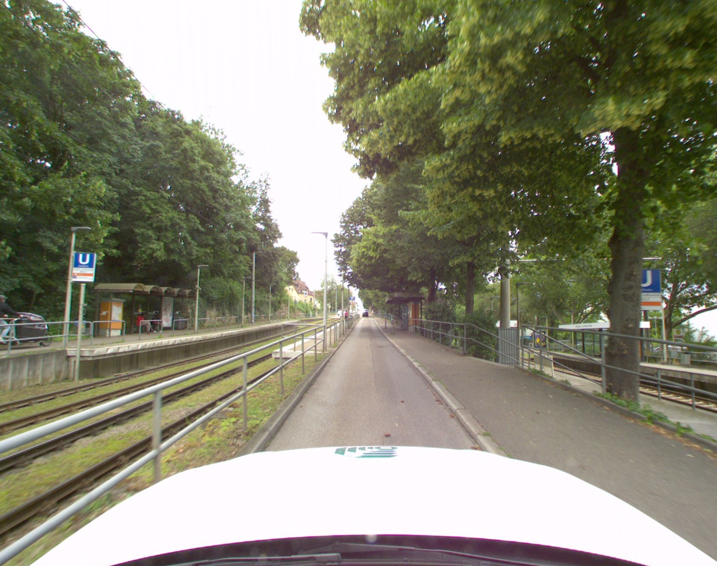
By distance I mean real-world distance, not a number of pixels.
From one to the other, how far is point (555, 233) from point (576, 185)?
2155 mm

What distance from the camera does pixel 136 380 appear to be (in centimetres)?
1298

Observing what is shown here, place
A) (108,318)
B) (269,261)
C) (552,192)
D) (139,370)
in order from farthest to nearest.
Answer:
1. (269,261)
2. (108,318)
3. (139,370)
4. (552,192)

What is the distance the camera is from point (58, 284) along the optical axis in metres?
17.9

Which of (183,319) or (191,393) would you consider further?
(183,319)

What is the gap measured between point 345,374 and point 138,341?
517 inches

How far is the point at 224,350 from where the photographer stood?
2275 cm

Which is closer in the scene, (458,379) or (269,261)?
(458,379)

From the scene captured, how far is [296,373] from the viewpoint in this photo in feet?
28.3

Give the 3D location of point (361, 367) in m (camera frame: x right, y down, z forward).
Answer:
(0.09, 2.10, 9.61)

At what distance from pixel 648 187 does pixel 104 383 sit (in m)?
14.9

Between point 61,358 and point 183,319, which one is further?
point 183,319

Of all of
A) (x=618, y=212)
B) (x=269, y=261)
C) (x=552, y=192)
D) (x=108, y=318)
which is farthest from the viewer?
(x=269, y=261)

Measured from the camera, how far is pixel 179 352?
2006 cm

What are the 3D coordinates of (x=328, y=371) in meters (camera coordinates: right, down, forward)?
(-0.72, 2.11, 9.14)

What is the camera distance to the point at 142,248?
2513 centimetres

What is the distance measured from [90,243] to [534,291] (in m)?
63.9

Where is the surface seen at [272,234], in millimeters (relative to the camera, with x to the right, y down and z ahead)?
(-10282, -5668, 46654)

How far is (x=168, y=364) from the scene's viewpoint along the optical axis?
17887 millimetres

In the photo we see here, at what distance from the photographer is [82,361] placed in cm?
1323

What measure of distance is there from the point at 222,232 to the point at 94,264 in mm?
20805

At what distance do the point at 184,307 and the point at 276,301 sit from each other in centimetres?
2551

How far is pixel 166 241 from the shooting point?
23.4 meters
